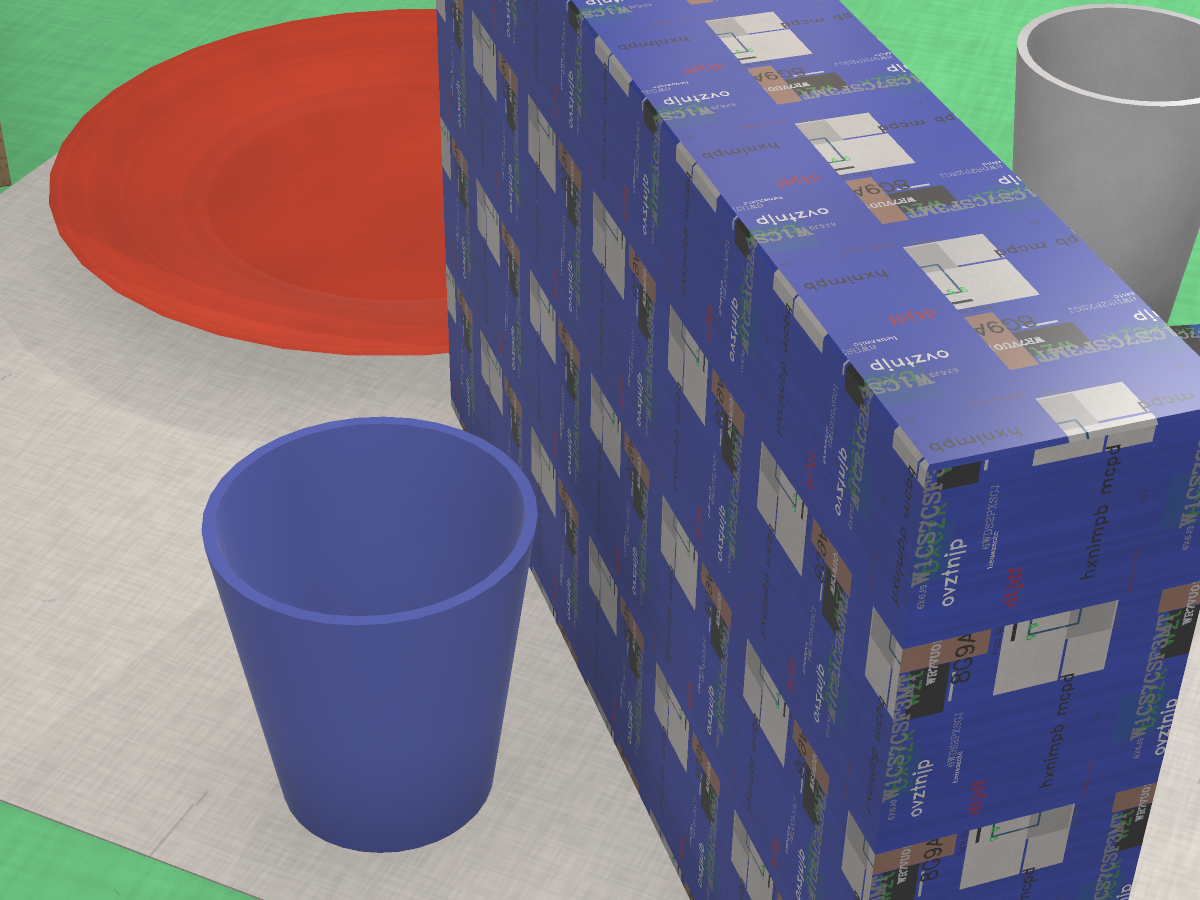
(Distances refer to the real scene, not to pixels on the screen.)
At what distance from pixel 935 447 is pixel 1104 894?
0.13 metres

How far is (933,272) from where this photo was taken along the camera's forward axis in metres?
0.37

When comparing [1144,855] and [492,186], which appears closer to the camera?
[1144,855]

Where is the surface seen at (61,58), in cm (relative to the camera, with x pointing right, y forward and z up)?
(-22.7, 87.0, 16.5)

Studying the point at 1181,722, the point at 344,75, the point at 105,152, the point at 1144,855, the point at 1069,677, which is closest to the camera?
the point at 1069,677

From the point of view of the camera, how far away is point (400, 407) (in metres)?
0.67

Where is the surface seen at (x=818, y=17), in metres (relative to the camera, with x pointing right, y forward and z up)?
(0.048, 0.457, 0.096)

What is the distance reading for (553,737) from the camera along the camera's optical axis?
0.55 meters

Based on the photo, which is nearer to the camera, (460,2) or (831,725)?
(831,725)

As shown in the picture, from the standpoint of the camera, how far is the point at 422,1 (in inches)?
36.21

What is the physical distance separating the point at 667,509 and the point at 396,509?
9.4 centimetres

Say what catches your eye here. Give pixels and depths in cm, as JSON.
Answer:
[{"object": "cup", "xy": [376, 686], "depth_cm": 47.0}]

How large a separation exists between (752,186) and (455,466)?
0.482 feet

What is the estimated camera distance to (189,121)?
802 millimetres

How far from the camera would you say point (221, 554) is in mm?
473

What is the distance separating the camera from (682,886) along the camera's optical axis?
508 millimetres

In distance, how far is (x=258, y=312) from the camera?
689 mm

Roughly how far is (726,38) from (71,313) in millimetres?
339
